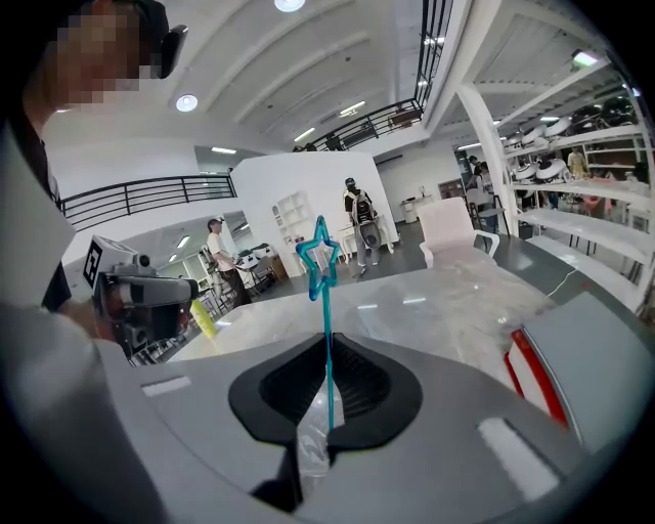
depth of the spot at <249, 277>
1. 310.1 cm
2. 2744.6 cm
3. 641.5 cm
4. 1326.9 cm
1
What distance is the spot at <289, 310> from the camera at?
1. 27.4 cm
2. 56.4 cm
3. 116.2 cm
2
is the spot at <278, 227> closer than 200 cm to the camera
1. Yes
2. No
2
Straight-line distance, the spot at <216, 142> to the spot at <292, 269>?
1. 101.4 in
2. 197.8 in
2
